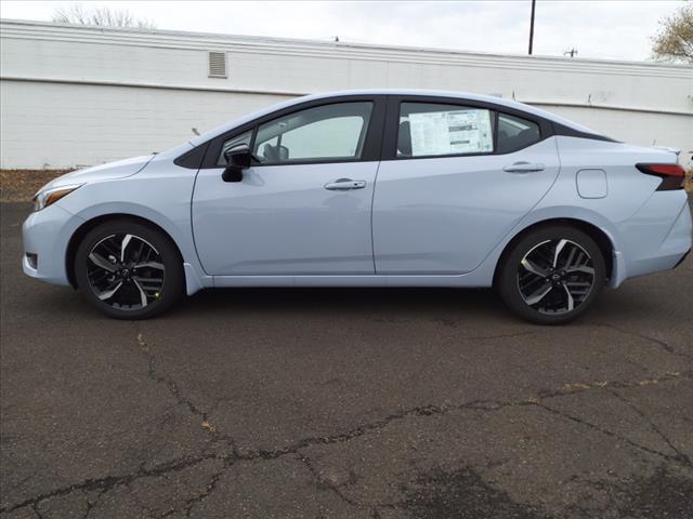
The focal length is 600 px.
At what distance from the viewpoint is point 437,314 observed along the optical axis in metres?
4.53

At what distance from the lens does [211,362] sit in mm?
3633

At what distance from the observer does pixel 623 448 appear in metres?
2.67

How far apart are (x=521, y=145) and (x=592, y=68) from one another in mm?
14156

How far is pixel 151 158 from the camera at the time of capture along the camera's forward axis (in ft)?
14.3

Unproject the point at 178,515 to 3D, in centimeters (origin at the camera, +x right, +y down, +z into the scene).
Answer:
(-63, 95, 223)

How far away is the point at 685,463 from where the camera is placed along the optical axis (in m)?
2.54

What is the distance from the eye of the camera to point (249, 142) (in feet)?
13.8

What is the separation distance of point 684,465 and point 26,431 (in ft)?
9.71

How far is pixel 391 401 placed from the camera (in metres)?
3.11

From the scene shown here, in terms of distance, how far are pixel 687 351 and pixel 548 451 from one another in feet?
5.77

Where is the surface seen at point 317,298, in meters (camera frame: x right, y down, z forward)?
(-0.23, 0.32, 4.89)

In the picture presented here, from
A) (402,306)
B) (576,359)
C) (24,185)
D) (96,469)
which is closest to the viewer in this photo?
(96,469)

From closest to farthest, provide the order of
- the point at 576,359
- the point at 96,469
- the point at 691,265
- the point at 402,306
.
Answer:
the point at 96,469 → the point at 576,359 → the point at 402,306 → the point at 691,265

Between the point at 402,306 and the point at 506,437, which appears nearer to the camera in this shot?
the point at 506,437

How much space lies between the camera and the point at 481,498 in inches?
91.0

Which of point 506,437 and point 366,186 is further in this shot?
point 366,186

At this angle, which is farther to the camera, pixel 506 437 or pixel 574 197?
pixel 574 197

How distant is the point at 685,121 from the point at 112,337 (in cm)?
1808

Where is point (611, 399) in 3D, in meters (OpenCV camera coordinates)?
(1.39, 0.74, 3.13)

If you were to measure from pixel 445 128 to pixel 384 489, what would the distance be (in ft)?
8.71

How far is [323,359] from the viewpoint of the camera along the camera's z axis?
12.0ft

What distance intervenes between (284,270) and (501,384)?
1.70 m
